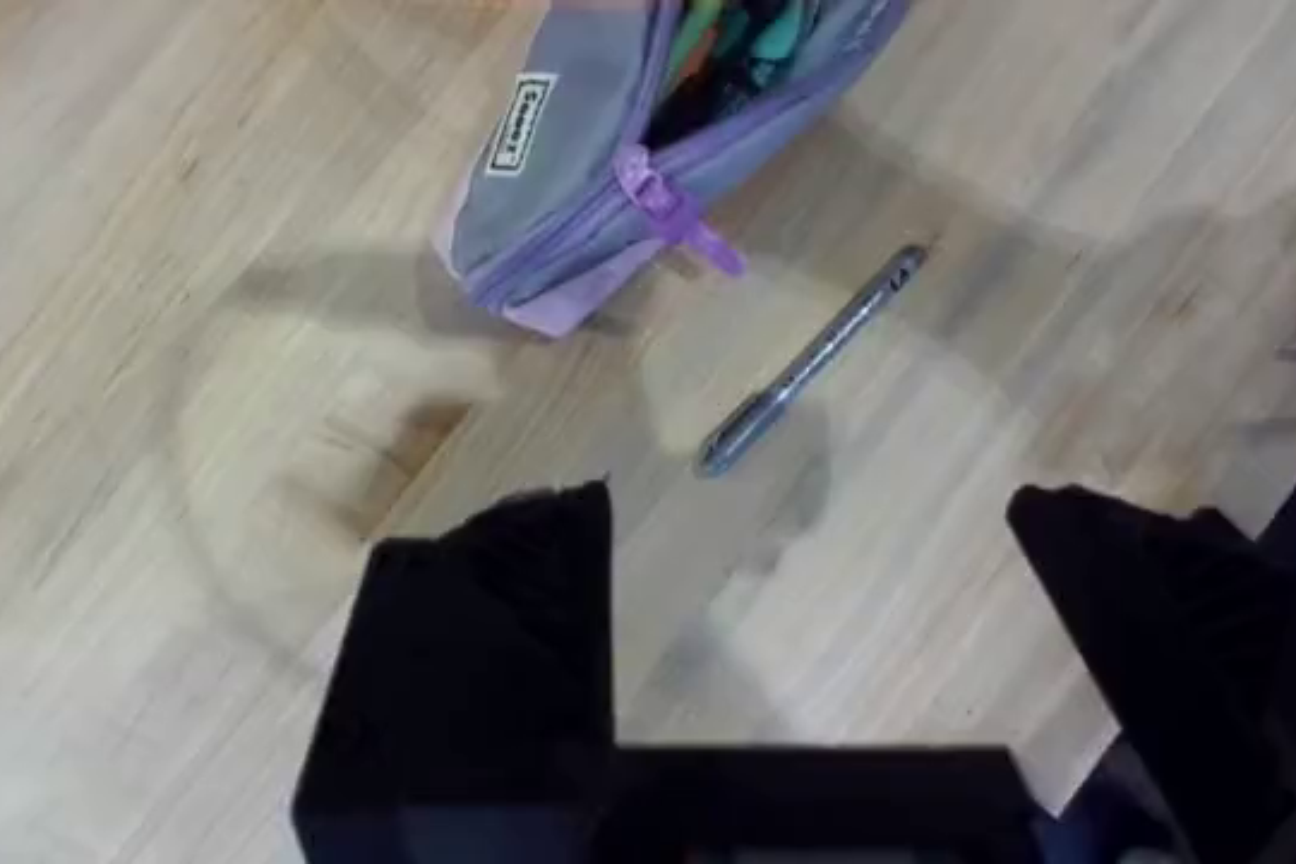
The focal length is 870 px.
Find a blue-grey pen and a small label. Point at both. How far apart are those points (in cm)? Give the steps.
Blue-grey pen: pixel (762, 409), depth ≈ 39.2 cm
Small label: pixel (534, 82), depth ≈ 32.1 cm
Gap across the image ≈ 15.1 cm
Depth gap = 39.2 - 32.1 = 7.1 cm
Total distance = √(gap across the image² + depth gap²) = √(15.1² + 7.1²) = 16.7 cm
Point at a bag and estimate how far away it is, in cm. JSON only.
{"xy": [582, 202], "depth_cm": 29.1}
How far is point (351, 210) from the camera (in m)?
0.363
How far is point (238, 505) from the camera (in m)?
0.364
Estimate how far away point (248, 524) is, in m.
0.365
